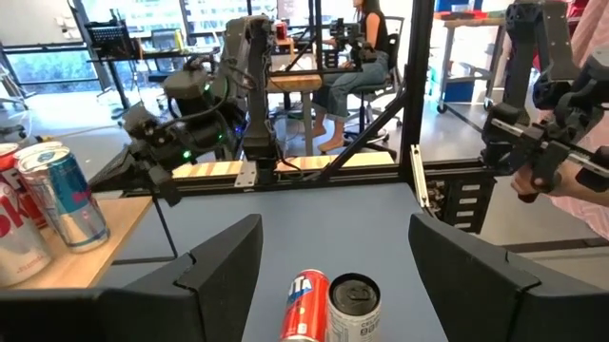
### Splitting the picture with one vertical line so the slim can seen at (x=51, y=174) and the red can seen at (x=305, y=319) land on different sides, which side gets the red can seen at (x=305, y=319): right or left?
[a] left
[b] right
[b] right

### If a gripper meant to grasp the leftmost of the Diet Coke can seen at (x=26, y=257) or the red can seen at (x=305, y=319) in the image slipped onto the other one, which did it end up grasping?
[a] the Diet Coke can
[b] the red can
[b] the red can

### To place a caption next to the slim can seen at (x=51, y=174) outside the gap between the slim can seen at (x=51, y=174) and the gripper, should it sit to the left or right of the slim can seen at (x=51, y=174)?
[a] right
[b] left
[b] left

